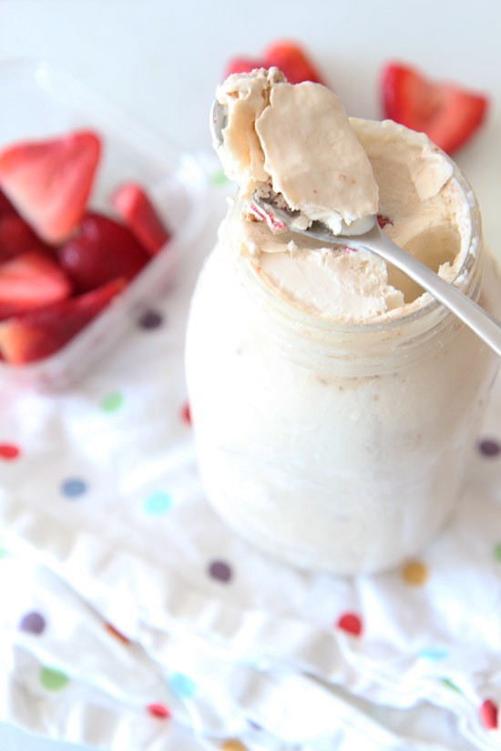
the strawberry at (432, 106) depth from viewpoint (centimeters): 61.3
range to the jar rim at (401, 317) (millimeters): 397
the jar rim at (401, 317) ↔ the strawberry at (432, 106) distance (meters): 0.239
